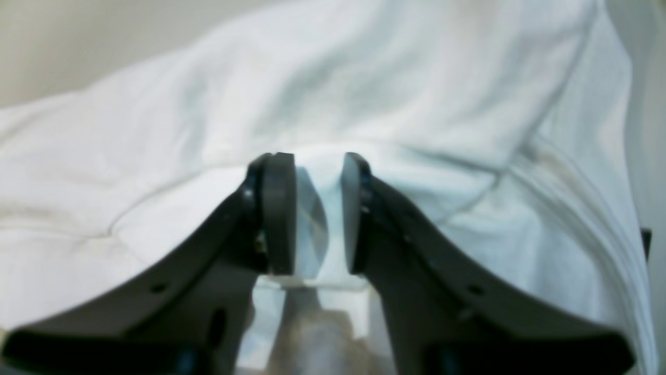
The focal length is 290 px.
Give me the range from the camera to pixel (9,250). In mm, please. It's roughly 200 mm from the lens.
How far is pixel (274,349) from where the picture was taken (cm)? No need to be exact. The depth is 14 cm.
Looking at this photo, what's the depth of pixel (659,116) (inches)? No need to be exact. The camera is 5 in from pixel (659,116).
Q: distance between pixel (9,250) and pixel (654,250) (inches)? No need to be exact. Roughly 15 in in a straight line.
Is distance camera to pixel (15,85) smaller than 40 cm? yes
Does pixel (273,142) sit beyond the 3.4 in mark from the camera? yes
